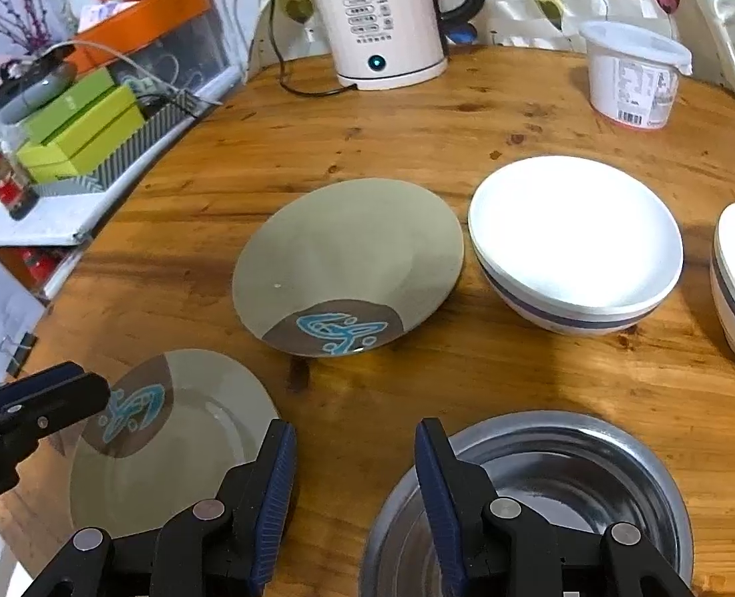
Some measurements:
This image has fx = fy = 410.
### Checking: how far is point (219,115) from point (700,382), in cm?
61.2 cm

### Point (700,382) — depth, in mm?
170 mm

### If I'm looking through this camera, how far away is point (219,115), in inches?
20.5 in

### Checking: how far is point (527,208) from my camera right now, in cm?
20.9 cm

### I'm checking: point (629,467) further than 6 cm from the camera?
yes

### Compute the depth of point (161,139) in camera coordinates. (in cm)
54.8 cm

